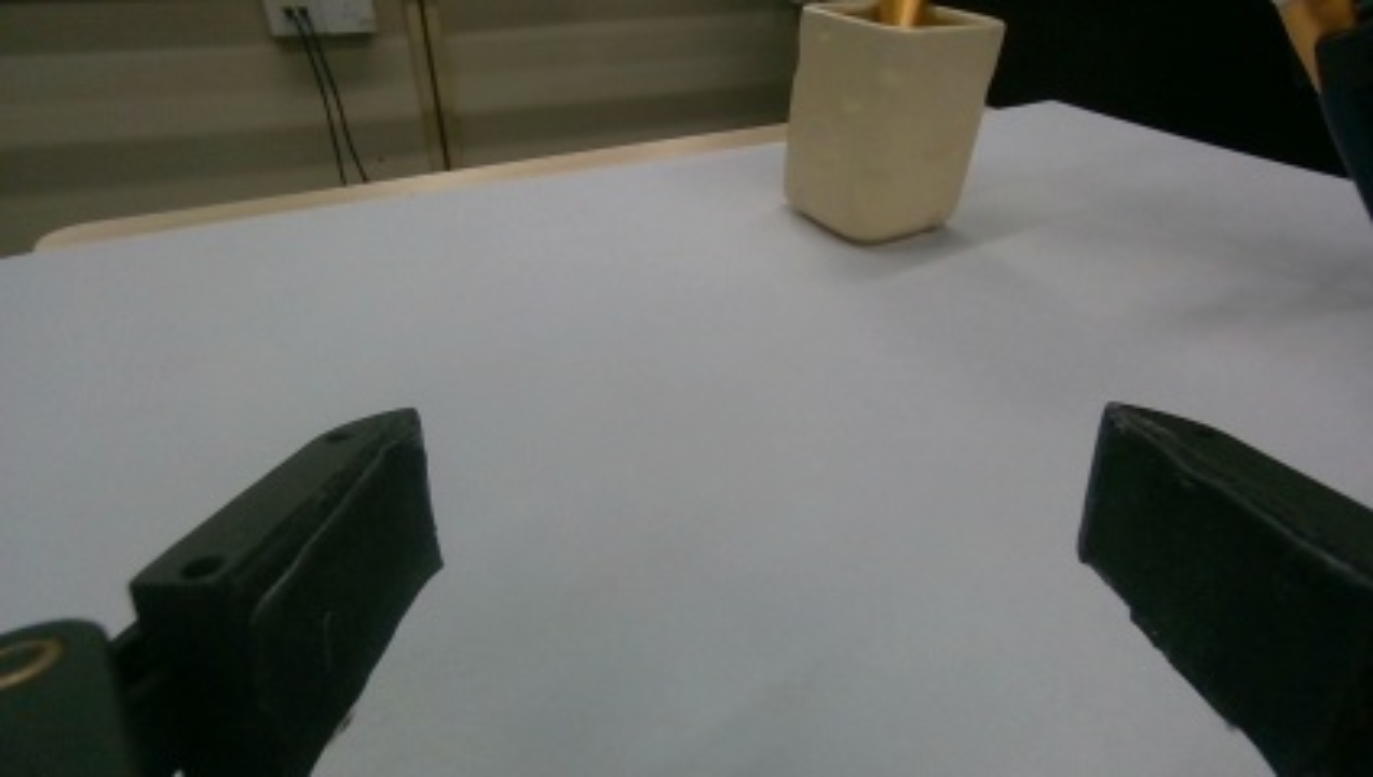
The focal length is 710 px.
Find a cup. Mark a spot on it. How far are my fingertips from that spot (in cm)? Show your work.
Where the fingertips would meet: pixel (747, 435), depth ≈ 11.4 cm
Cup: pixel (888, 89), depth ≈ 33.0 cm
Forward = object depth - fingertip depth = 33.0 - 11.4 = 21.6 cm
Right of the fingertips ≈ 8.5 cm
Down from the fingertips ≈ -14.9 cm
Distance = √(forward² + right² + down²) = √(21.6² + 8.5² + (-14.9)²) = 27.6 cm
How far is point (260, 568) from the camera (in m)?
0.059
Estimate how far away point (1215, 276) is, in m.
0.372
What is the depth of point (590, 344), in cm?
29.6
